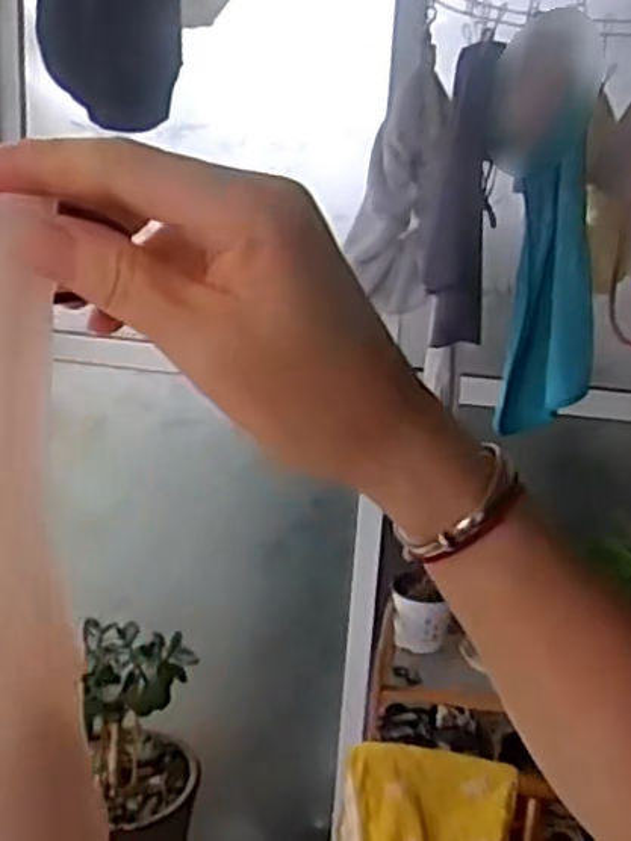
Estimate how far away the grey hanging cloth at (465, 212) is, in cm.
100.2
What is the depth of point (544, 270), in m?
0.97
